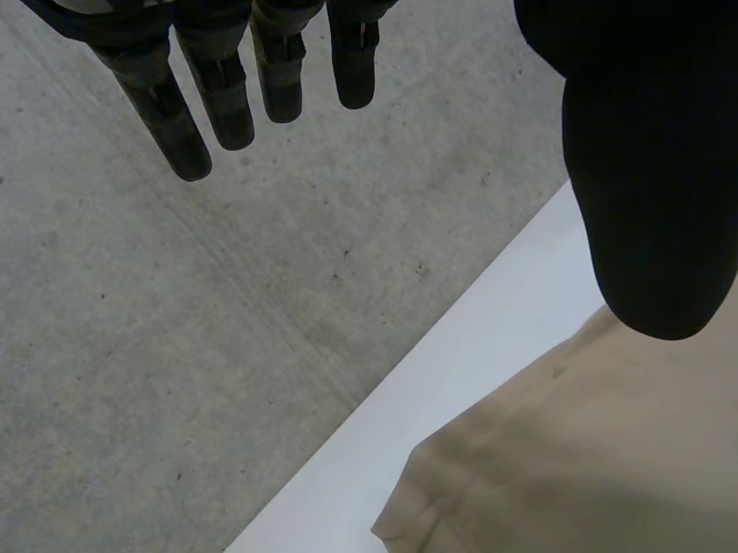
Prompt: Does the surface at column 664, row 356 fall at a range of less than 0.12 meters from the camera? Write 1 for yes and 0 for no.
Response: 0

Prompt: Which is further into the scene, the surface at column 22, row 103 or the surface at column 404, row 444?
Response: the surface at column 22, row 103

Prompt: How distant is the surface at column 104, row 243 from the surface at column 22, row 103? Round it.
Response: 0.19 meters

